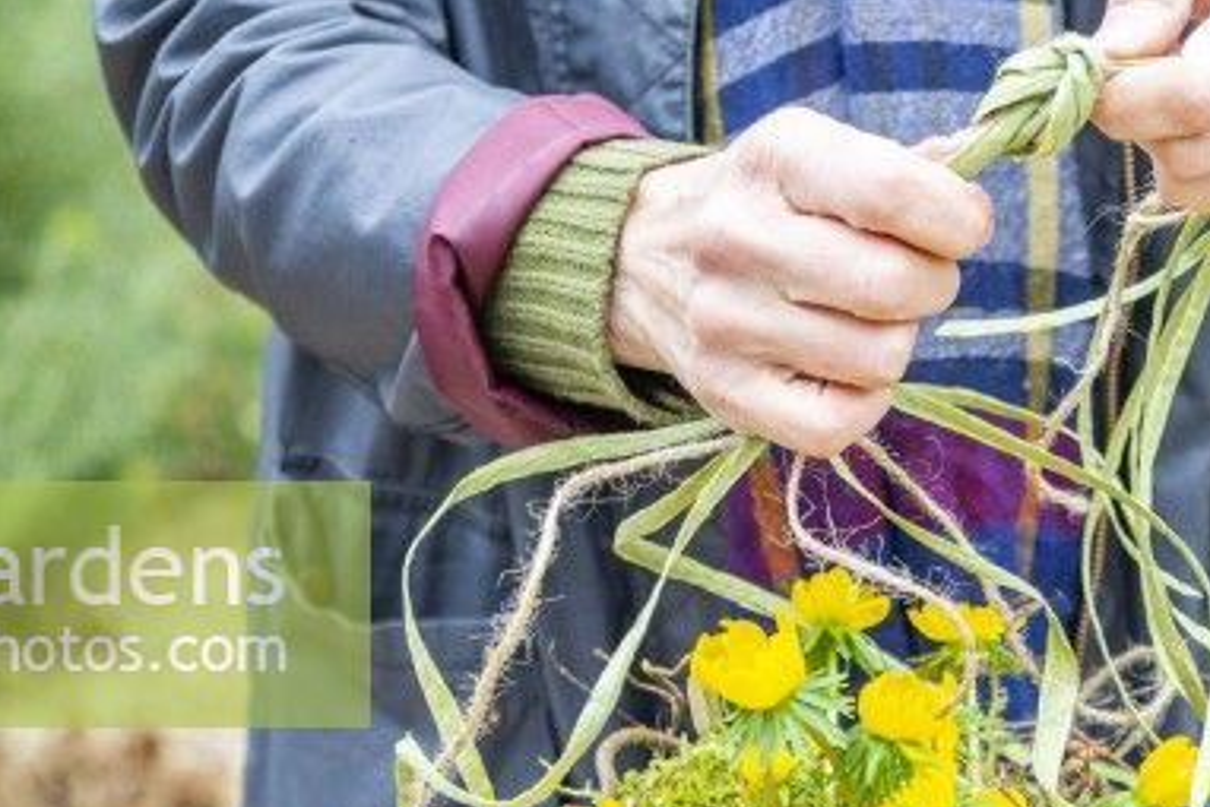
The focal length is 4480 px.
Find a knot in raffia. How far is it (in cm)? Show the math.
Pixel: (1034, 102)
Endpoints: (955, 169), (1097, 49)
Size in pixels = √((1097 - 955)² + (169 - 49)²) = 186 px
Actual size ≈ 5.3 cm
Depth = focal length × actual size / size in pixels = 4480 × 5.3 / 186 = 127.7 cm
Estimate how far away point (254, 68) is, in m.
1.47
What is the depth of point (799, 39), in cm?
155.5
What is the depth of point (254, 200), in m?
1.46
